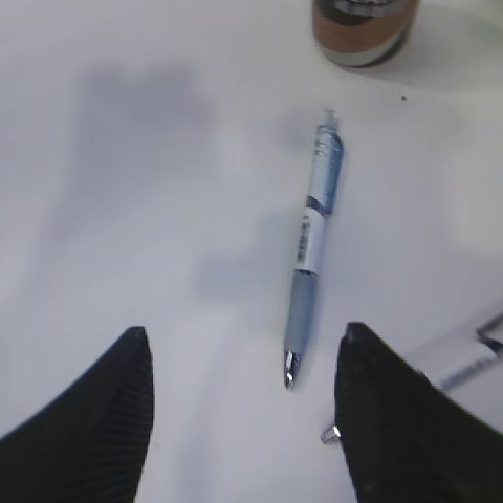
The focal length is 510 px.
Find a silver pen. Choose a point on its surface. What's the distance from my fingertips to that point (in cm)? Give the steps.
Where the fingertips would meet: at (240, 339), depth ≈ 12.1 cm
Silver pen: at (326, 162), depth ≈ 28.1 cm
Ahead = object depth - fingertip depth = 28.1 - 12.1 = 16.0 cm
Right of the fingertips ≈ 4.5 cm
Down from the fingertips ≈ -6.3 cm
Total distance = √(ahead² + right² + down²) = √(16.0² + 4.5² + (-6.3)²) = 17.8 cm
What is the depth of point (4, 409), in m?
0.263
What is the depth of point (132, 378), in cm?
9.9
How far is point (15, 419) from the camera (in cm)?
26.1
